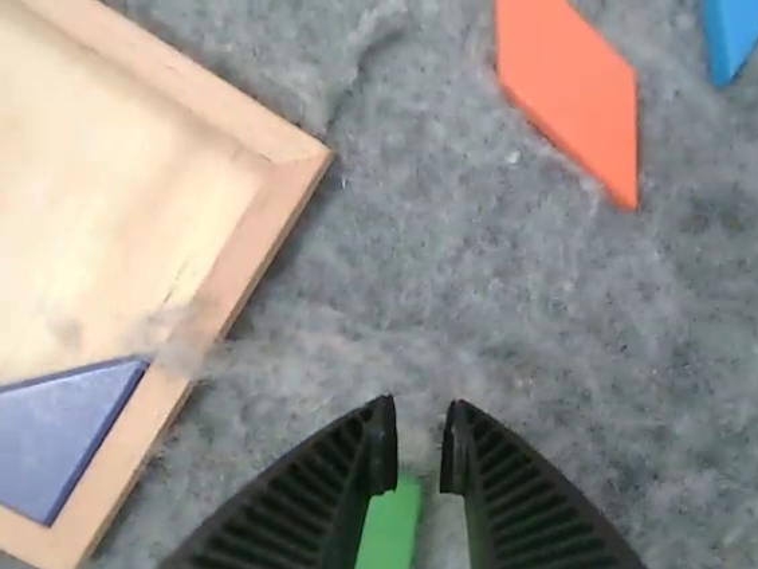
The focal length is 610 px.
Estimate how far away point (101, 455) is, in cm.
14.6
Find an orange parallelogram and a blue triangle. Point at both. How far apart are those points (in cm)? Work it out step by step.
Orange parallelogram: pixel (566, 91), depth: about 15.5 cm
Blue triangle: pixel (735, 31), depth: about 16.0 cm
Difference in the image plane: about 4.9 cm
Depth difference = 16.0 - 15.5 = 0.5 cm
Total distance = sqrt(difference in the image plane^2 + depth difference^2) = sqrt(4.9^2 + 0.5^2) = 4.9 cm
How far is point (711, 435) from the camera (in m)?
0.170
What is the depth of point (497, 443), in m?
0.121
